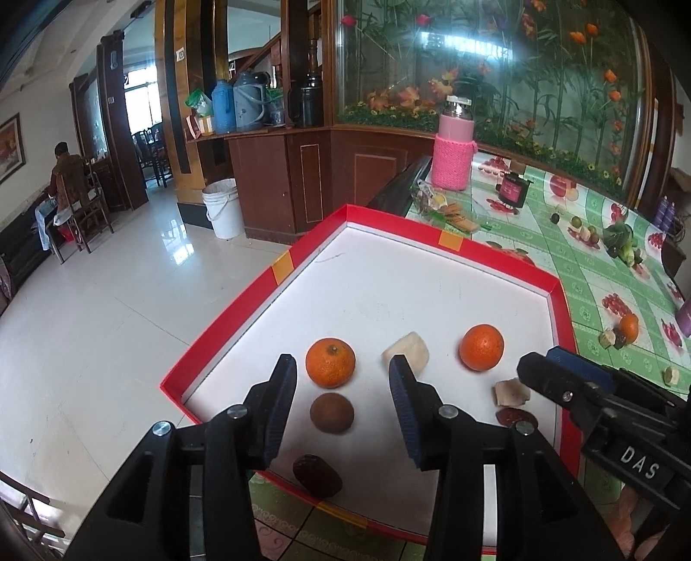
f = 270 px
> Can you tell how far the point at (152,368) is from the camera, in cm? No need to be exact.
95 centimeters
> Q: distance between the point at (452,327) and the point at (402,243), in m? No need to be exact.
0.12 meters
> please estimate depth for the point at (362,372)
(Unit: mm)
171 millimeters
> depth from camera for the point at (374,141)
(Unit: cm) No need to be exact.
118 centimeters
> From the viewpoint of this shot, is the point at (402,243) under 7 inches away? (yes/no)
no
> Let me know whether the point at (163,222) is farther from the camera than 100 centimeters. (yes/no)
yes
